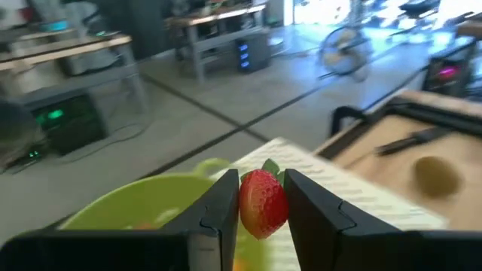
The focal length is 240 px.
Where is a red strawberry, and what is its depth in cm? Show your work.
Pixel: (263, 203)
Opposite edges: (254, 170), (269, 235)
Size in the image = √((269 − 254)² + (235 − 170)²) = 67 px
True size ≈ 2.5 cm
Depth = focal length × true size ÷ size in the image = 240 × 2.5 ÷ 67 = 9.0 cm
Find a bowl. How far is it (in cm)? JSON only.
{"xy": [144, 203], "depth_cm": 21.0}
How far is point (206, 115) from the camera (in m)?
2.748
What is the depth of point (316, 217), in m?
0.070
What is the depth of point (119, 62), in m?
2.844
